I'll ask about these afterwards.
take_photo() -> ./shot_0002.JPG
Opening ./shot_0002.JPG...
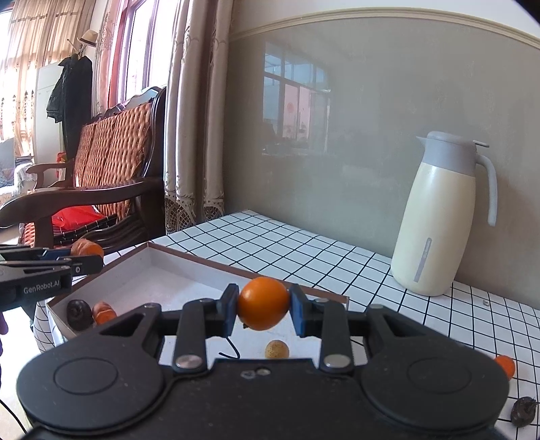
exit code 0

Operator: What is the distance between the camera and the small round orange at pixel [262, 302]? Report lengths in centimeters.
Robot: 12.4
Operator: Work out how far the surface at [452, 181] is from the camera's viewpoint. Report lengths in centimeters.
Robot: 30.7
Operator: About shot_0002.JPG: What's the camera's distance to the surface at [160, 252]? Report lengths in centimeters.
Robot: 39.7
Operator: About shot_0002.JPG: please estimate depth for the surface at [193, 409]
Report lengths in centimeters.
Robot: 4.1
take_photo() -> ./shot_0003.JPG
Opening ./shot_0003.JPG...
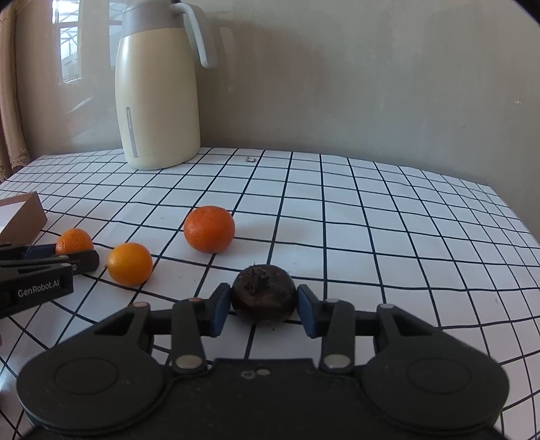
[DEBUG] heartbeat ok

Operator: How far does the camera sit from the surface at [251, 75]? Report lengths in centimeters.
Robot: 36.8
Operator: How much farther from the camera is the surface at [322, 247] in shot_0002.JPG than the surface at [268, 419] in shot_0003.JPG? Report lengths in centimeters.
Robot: 50.0
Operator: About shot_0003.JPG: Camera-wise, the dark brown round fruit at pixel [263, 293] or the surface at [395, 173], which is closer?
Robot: dark brown round fruit at pixel [263, 293]
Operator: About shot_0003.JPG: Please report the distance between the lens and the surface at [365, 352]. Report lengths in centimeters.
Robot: 13.8
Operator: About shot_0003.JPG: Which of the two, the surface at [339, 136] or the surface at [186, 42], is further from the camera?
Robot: surface at [339, 136]
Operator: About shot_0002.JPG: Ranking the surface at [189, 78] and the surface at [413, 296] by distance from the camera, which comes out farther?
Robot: surface at [189, 78]
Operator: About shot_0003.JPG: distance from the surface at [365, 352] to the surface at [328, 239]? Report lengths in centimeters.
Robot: 11.9
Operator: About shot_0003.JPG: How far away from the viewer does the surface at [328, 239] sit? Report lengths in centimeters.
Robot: 23.6
